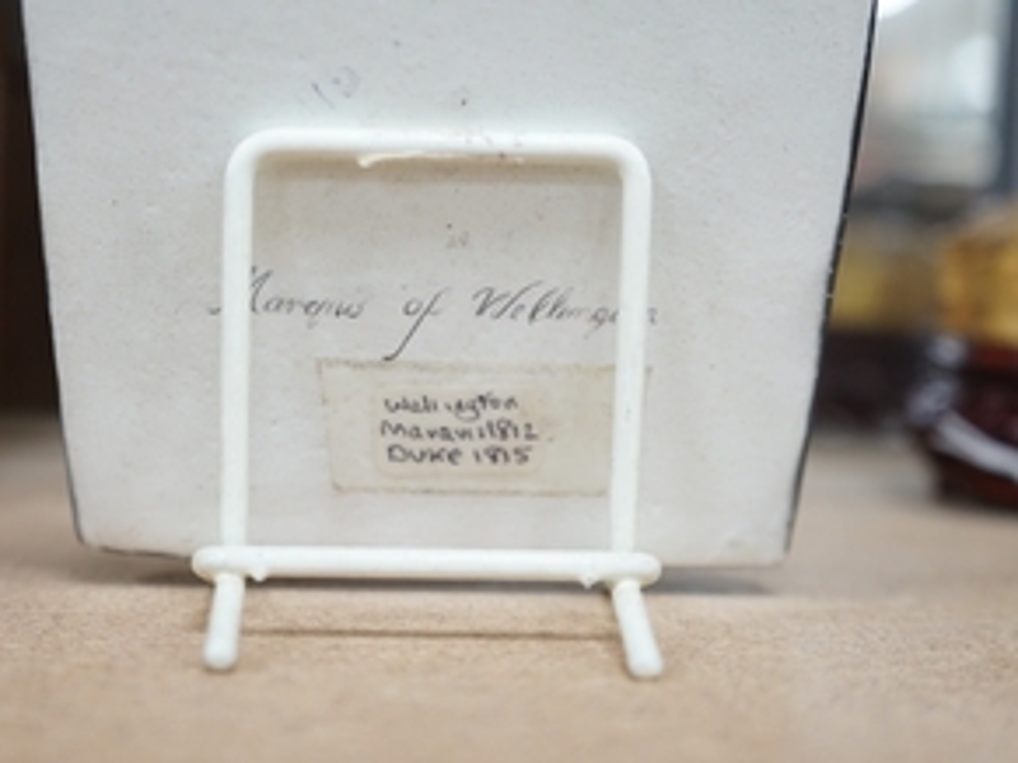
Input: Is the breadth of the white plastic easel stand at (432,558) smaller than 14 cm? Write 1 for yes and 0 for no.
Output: 1
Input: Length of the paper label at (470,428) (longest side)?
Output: roughly 5.2 cm
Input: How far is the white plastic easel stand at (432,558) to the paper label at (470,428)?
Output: roughly 2.9 cm
